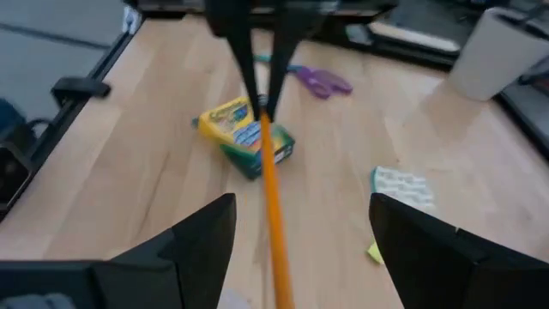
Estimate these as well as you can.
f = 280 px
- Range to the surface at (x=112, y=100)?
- 0.349m
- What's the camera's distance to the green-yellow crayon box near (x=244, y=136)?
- 0.323m
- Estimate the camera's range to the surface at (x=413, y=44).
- 0.628m
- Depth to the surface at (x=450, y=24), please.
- 3.402m
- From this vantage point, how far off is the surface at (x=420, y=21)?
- 3.231m
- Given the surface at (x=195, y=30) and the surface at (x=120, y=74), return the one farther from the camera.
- The surface at (x=195, y=30)
